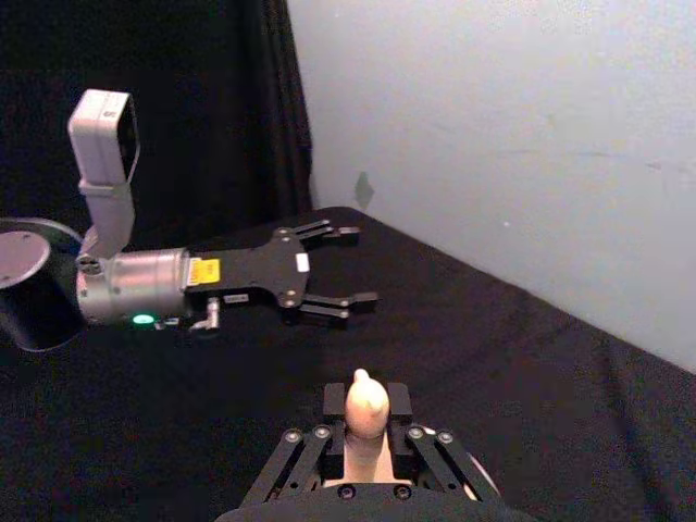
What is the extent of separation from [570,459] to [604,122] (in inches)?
11.59

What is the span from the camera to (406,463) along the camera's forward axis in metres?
0.13

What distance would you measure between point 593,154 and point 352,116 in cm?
44.8

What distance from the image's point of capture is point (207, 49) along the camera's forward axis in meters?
0.83

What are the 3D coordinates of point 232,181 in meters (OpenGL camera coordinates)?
(-0.251, 0.178, -0.948)

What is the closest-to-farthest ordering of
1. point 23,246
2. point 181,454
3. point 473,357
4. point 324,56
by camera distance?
1. point 23,246
2. point 181,454
3. point 473,357
4. point 324,56

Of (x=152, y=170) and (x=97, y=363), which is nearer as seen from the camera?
(x=97, y=363)

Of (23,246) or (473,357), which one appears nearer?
(23,246)

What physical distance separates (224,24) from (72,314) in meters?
0.72

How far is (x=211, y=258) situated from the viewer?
350 millimetres

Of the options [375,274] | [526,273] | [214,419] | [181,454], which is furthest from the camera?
[375,274]

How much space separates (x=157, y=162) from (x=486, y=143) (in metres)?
0.64

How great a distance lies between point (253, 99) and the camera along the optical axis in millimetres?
910

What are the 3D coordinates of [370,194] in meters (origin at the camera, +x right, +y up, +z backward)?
(0.046, 0.124, -0.790)

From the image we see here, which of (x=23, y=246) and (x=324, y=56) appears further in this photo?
(x=324, y=56)

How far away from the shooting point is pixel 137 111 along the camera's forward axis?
80.0cm

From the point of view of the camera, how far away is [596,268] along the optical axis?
0.44m

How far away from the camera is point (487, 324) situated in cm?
47.0

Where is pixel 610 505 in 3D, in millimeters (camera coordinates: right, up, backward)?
(175, -161, -280)

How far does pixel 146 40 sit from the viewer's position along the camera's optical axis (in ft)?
2.52

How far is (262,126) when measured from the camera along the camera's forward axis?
36.26 inches

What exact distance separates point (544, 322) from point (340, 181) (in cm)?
52.1

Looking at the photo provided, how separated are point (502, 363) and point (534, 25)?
1.097 feet
